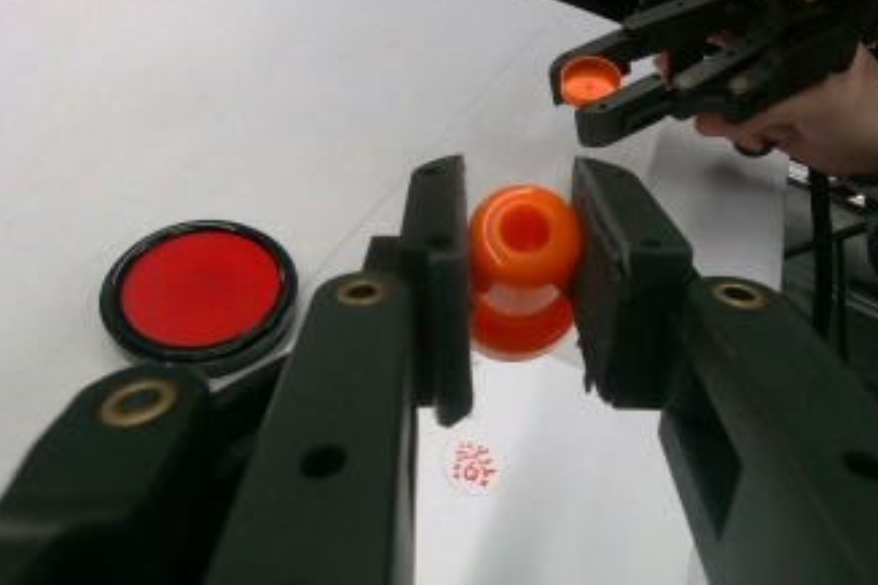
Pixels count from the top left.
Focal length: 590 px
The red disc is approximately fifty-five millimetres in width.
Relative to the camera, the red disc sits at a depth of two hundred twenty-one millimetres.
